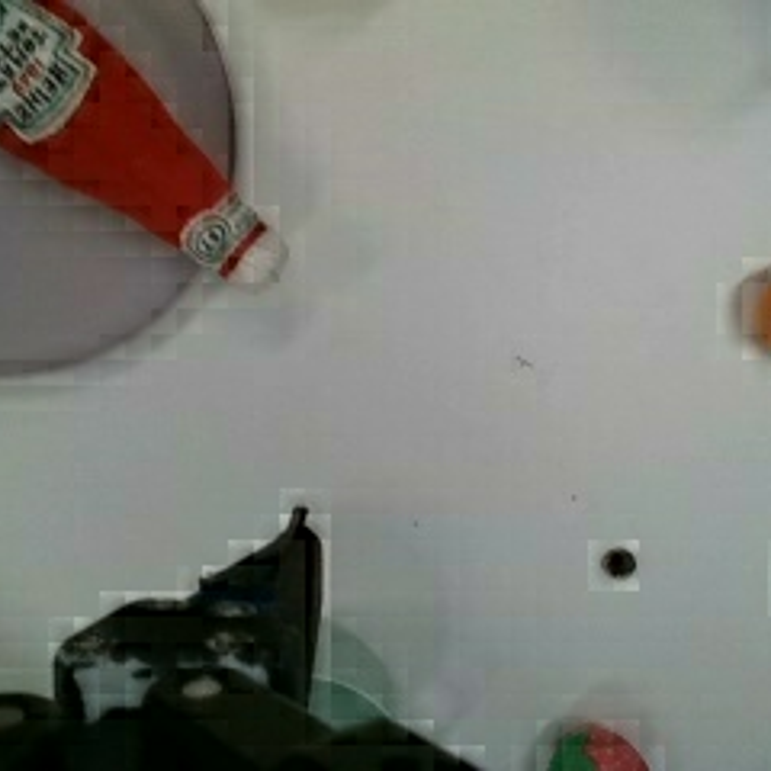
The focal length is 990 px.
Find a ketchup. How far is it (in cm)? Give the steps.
Location: (11, 59)
Edge pixels: (50, 175), (128, 65)
Span in the image = √((128 - 50)² + (175 - 65)²) = 135 px
Physical span ≈ 5.4 cm
Depth = focal length × physical span / span in the image = 990 × 5.4 / 135 = 39.6 cm
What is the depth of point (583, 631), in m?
0.48
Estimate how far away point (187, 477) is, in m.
0.47
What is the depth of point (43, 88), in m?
0.39
